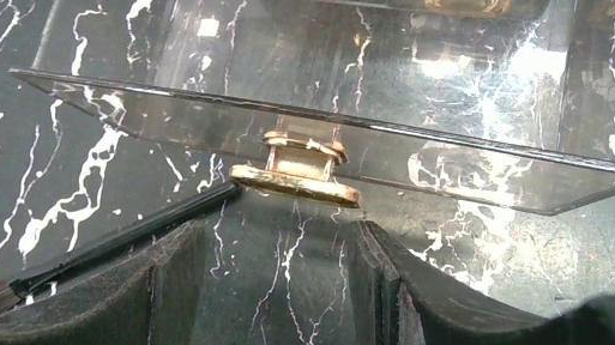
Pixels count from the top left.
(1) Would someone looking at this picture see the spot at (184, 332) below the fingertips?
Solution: Yes.
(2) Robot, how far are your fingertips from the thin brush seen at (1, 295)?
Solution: 20.4 cm.
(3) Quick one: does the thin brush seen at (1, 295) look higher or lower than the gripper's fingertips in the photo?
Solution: Lower.
